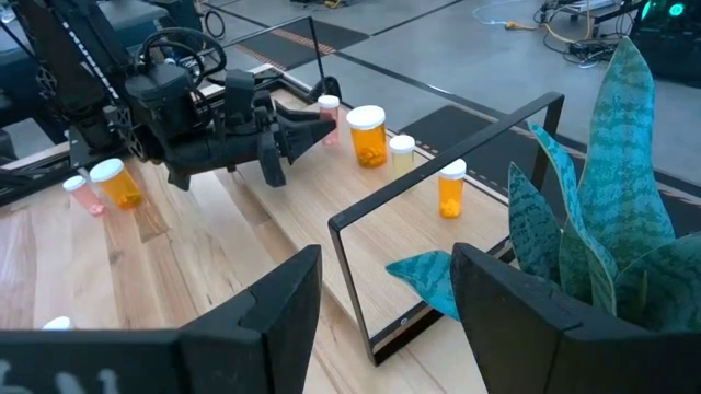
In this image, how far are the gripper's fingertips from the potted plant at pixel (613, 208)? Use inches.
6.4
